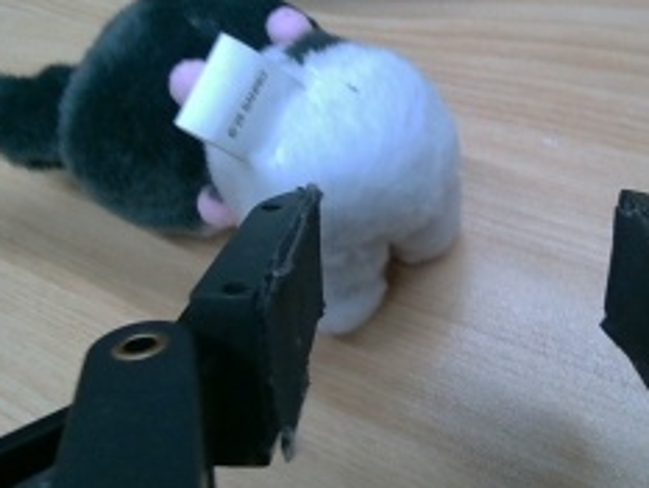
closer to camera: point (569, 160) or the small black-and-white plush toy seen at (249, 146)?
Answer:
The small black-and-white plush toy seen at (249, 146), I think.
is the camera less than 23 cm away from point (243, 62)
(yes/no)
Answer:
yes
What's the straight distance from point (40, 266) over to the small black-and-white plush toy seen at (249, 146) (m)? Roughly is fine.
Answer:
roughly 0.10 m
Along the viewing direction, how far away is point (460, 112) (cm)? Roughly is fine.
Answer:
That's 17 cm.
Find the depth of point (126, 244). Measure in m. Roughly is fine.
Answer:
It's 0.17 m away.
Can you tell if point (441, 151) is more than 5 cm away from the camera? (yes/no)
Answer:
yes
